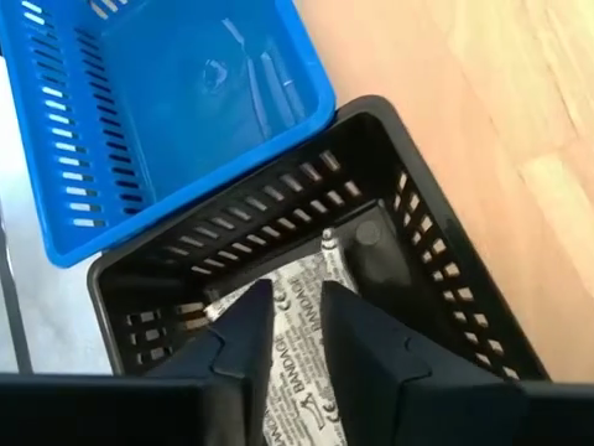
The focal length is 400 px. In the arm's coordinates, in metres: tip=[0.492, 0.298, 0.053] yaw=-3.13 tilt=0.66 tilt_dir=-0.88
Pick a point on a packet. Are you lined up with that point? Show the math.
Packet: at (302, 335)
Going straight down, the gripper lands at: (342, 294)
Offset right in the picture ≈ -0.015 m
Offset up in the picture ≈ -0.016 m
Picture right, in the arm's axes = (cos(yaw), sin(yaw)) = (cos(-3.13), sin(-3.13)) = (-1.000, -0.012)
Picture up, in the arm's axes = (-sin(yaw), cos(yaw)) = (0.012, -1.000)
Move = offset right · picture right + offset up · picture up = -0.015 · (-1.000, -0.012) + (-0.016) · (0.012, -1.000) = (0.015, 0.016) m
New position = tip + move = (0.492, 0.298) + (0.015, 0.016) = (0.507, 0.314) m
Distance to move = √(0.015² + 0.016²) = 0.022 m
Lined up (within 0.02 m)? 0.022 ≥ 0.02, so no
